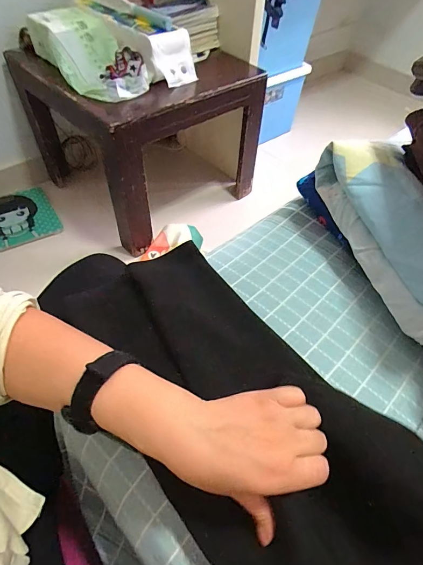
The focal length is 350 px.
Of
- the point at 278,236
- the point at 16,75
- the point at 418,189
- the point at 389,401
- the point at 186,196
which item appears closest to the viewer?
the point at 389,401

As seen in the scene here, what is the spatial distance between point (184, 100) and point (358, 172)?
2.100ft

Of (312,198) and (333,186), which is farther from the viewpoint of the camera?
(312,198)

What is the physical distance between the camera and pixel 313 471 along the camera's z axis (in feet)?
0.869

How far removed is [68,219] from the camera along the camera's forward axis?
4.482ft

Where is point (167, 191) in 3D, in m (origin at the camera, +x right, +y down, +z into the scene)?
(-0.160, -0.329, 1.309)

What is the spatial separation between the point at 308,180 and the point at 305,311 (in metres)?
0.266

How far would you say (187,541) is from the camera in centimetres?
32.9

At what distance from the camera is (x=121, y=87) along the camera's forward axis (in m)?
0.899

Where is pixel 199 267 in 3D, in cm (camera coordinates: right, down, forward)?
(-1.6, -2.1, 50.0)

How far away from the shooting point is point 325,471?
0.271 metres

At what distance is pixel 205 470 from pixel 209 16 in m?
1.249

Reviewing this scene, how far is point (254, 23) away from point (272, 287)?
0.895 m

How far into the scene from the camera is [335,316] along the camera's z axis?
482 mm

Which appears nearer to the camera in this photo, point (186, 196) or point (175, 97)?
point (175, 97)

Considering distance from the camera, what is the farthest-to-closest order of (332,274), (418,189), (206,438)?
1. (332,274)
2. (418,189)
3. (206,438)

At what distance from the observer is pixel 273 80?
4.530 feet

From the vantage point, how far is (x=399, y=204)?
1.512 feet

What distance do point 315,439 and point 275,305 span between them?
23.4cm

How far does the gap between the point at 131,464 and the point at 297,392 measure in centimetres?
19.7

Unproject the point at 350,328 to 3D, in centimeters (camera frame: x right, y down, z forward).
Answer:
(18.9, 6.3, 47.1)

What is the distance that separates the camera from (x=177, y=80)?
1.008 meters

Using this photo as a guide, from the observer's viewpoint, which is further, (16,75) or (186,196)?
(186,196)
